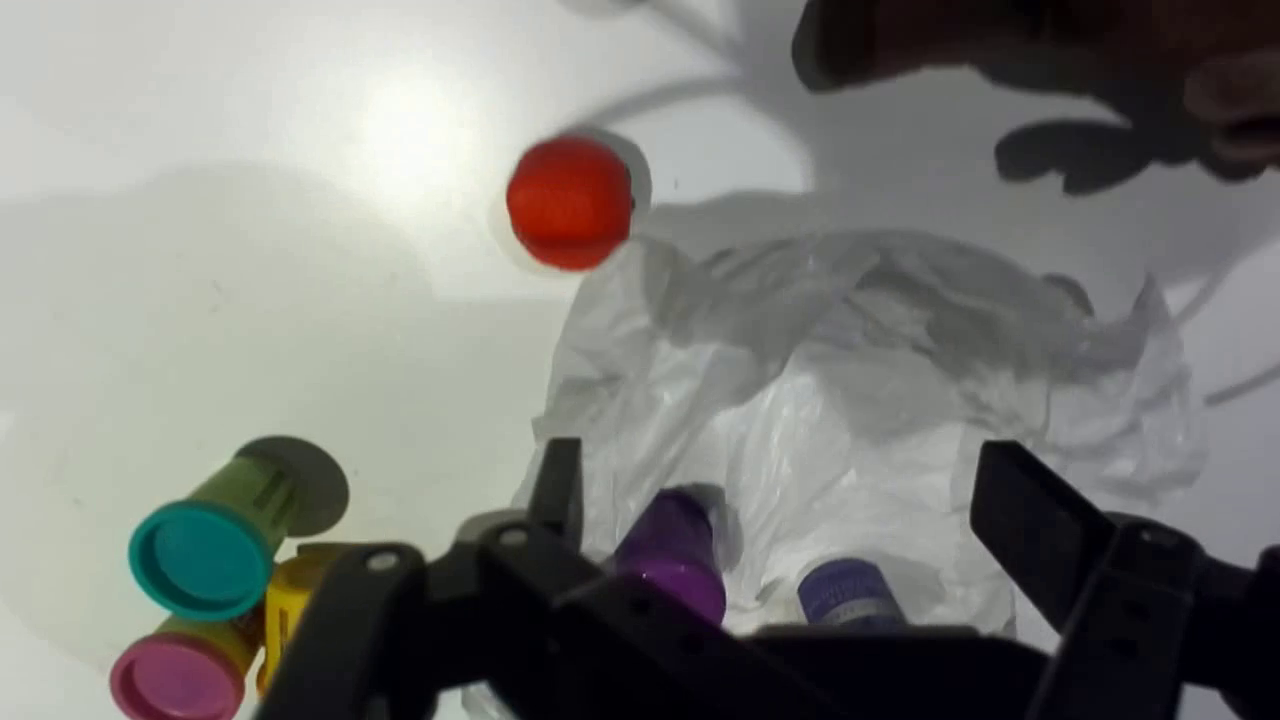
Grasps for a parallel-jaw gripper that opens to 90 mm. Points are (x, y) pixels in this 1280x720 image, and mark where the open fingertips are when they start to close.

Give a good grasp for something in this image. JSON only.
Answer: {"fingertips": [[121, 504], [345, 537]]}

